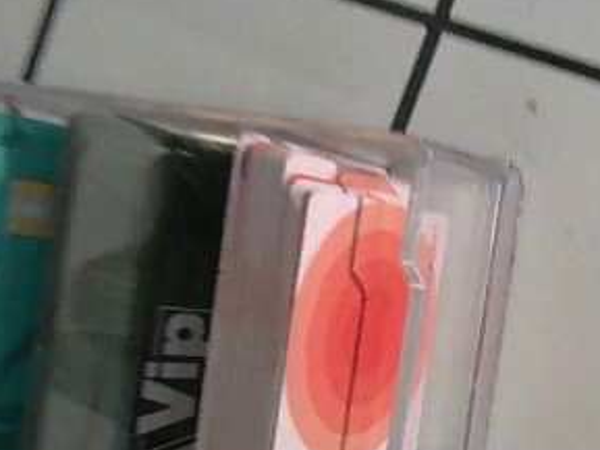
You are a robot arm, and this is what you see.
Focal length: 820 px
greater camera distance (the spot at pixel (x=391, y=98), the spot at pixel (x=347, y=355)):
The spot at pixel (x=391, y=98)
the spot at pixel (x=273, y=339) distance from viewpoint:
14.6 cm
the spot at pixel (x=391, y=98) ↔ the spot at pixel (x=273, y=339) distance:
7.9 cm
closer one (the spot at pixel (x=177, y=48), the spot at pixel (x=77, y=158)):
The spot at pixel (x=77, y=158)
the spot at pixel (x=231, y=245) z-depth:
14.9 cm
depth to the spot at pixel (x=206, y=390):
15.0 cm
3D distance between the spot at pixel (x=231, y=245) and the spot at pixel (x=347, y=355):
3.1 cm
